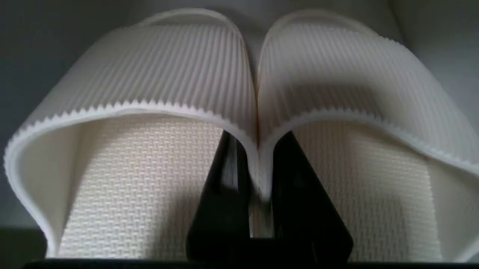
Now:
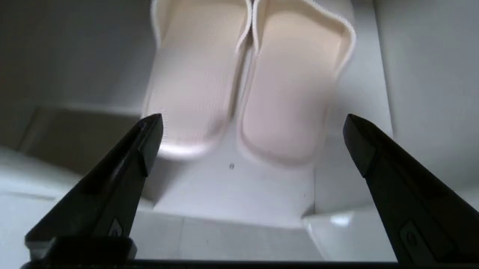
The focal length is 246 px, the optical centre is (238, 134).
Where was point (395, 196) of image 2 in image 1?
on the gripper
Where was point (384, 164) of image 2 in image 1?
on the gripper
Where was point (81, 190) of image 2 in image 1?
on the gripper
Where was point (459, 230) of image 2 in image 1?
on the gripper
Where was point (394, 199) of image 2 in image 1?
on the gripper
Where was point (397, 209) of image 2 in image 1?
on the gripper
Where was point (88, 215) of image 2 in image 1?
on the gripper
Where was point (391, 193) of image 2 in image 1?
on the gripper
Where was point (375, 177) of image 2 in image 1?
on the gripper
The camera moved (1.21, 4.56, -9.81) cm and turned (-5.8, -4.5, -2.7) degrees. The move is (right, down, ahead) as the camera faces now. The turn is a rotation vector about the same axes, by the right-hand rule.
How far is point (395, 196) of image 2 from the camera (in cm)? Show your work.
In image 1: it moves with the camera, so can't triangulate
Depth ≈ 8.9 cm
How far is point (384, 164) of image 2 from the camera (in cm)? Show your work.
In image 1: it moves with the camera, so can't triangulate
Depth ≈ 9.5 cm
